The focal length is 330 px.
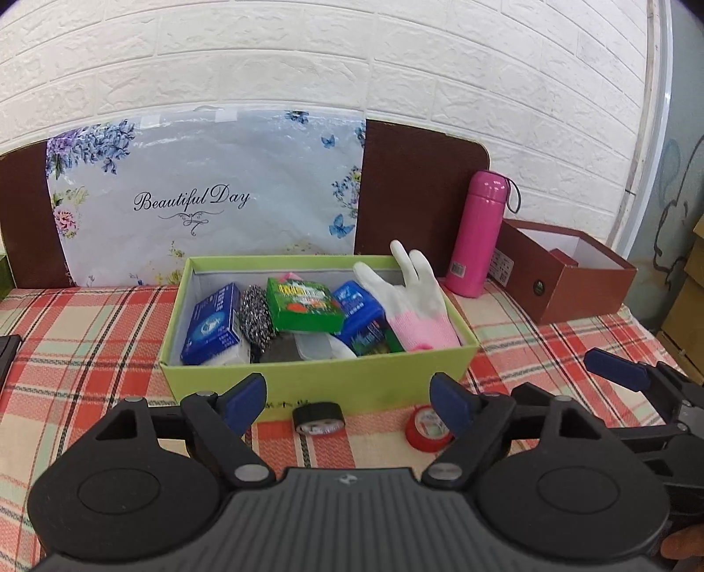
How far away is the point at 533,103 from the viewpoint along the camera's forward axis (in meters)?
0.431

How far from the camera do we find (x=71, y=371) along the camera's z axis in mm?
279

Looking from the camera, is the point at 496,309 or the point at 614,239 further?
the point at 614,239

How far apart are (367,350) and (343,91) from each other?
0.342 meters

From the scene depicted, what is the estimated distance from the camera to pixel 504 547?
1.46 inches

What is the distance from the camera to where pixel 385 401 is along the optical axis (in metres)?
0.304

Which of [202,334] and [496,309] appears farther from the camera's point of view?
[496,309]

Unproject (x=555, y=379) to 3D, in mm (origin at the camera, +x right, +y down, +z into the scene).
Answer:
(281, 111, 367)

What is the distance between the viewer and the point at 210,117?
0.349 meters

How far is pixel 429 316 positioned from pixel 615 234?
70.7 centimetres

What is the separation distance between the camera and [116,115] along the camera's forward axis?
0.320 m

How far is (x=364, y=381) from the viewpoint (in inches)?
10.82

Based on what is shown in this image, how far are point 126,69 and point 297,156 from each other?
29.2 centimetres

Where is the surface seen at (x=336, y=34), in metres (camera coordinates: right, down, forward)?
(-0.014, -0.353, 0.334)

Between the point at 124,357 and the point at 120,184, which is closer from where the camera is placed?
the point at 124,357

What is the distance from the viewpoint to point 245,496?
0.169 ft

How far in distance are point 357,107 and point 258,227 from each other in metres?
0.221

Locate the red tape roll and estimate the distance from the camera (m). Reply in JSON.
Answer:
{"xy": [426, 429], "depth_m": 0.283}
